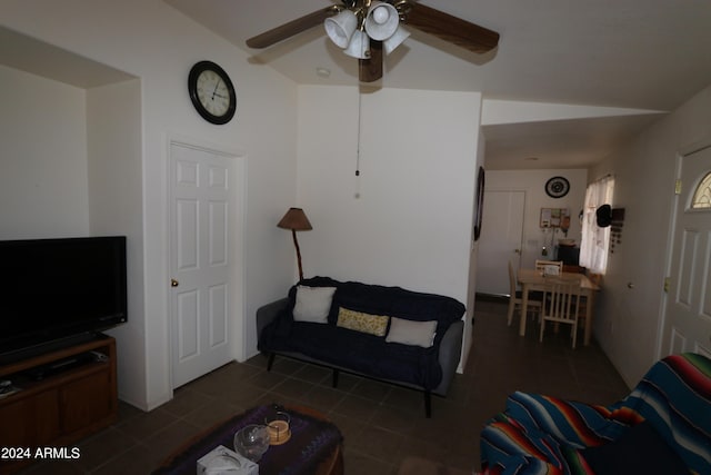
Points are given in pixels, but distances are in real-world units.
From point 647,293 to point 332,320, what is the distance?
9.19 ft

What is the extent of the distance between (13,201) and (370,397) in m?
2.89

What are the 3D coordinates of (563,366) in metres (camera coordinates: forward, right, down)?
(3.48, 2.17, 1.34)

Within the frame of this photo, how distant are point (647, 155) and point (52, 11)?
15.3 ft

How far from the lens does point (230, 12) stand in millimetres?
2242

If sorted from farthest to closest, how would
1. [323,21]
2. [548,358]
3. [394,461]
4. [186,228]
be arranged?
[548,358] → [186,228] → [394,461] → [323,21]

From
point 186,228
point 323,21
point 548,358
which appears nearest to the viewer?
point 323,21

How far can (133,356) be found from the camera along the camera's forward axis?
8.05ft

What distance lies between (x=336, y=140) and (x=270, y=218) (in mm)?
1078

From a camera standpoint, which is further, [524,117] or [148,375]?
[524,117]

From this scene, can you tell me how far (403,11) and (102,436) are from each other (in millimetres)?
2991

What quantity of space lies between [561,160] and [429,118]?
3199 mm

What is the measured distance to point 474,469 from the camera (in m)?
2.03

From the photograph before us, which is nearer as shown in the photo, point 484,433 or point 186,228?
point 484,433

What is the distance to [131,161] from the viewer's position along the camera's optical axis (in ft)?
7.56

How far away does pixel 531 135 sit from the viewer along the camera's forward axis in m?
3.62

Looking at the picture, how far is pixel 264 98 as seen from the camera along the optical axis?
3.22 m

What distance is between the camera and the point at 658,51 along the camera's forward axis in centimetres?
189

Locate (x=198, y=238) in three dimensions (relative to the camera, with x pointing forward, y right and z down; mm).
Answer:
(2781, -1310, 9)

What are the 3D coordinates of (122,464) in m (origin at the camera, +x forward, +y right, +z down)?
(1.95, -1.36, 1.32)

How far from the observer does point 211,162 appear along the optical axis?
112 inches

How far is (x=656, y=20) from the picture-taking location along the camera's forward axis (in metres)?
1.62

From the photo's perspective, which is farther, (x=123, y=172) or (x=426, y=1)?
(x=123, y=172)
